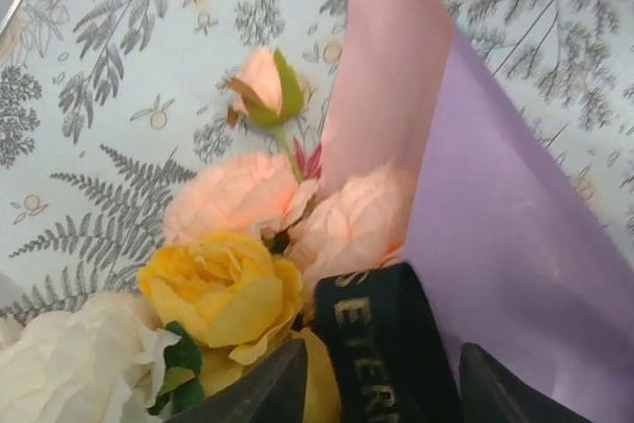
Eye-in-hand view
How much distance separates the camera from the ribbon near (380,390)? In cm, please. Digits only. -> 14.0
